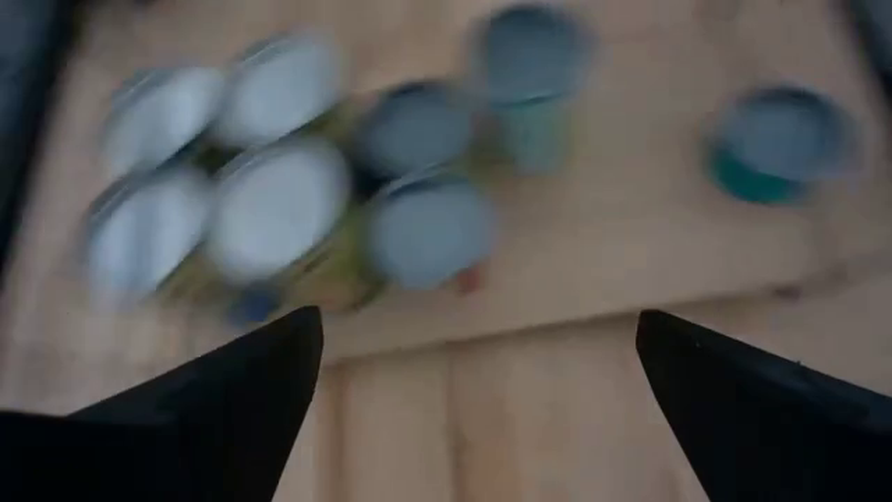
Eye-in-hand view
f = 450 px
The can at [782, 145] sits 0.257 m from the gripper's fingertips.
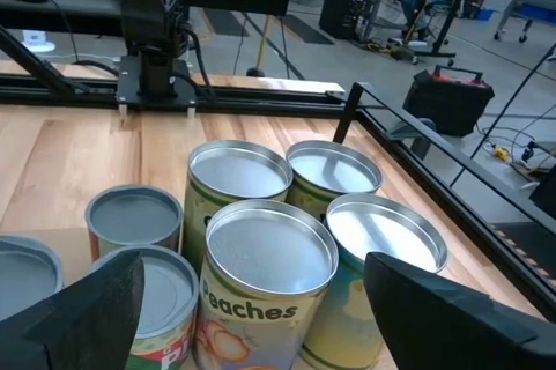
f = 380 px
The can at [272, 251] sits 0.082 m from the gripper's fingertips.
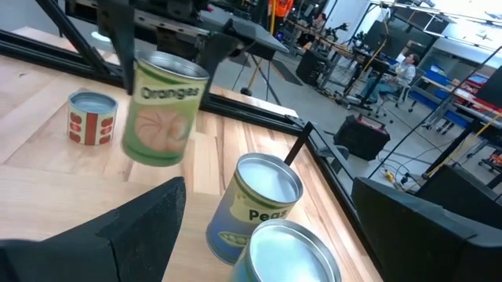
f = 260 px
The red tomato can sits 0.359 m from the gripper's fingertips.
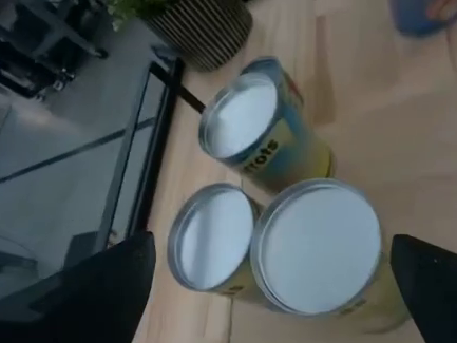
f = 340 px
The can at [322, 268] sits 0.061 m from the gripper's fingertips.
